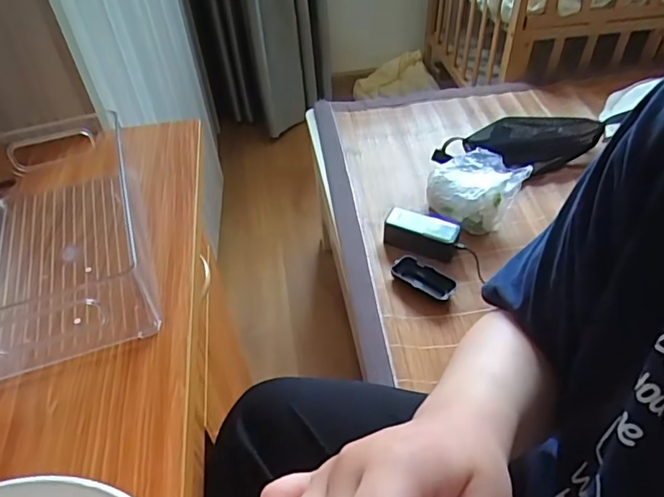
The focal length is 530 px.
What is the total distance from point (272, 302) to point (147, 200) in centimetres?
95.1

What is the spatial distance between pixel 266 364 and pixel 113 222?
1017 mm

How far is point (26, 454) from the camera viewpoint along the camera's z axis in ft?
1.221

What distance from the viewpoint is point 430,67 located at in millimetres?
1868

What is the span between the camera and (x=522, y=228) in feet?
3.176

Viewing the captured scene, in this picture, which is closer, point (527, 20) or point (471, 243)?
point (471, 243)

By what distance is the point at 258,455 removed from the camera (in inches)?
19.33

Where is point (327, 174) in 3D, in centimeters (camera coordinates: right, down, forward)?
(-1.0, -16.1, 116.1)

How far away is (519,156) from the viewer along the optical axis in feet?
3.445

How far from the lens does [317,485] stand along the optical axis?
23.4 centimetres

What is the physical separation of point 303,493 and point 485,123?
103.2 centimetres

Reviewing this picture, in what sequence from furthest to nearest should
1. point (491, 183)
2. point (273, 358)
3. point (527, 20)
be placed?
point (273, 358) → point (527, 20) → point (491, 183)

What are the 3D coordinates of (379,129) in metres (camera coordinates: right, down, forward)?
(0.108, -0.269, 1.202)

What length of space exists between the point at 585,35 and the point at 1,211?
1.275 m

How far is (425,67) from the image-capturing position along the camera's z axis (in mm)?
1824

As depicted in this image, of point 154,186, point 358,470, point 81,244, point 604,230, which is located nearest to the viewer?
point 358,470

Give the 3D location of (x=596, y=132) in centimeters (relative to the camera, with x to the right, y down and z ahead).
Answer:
(52.8, -23.2, 106.3)

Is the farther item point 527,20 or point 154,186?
point 527,20

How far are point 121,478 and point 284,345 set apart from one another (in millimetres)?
1171

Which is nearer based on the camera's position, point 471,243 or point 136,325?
point 136,325

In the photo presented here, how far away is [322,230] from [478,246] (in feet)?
2.222

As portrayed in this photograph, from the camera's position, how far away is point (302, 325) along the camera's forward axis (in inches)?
61.18

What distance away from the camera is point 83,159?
1.949 feet
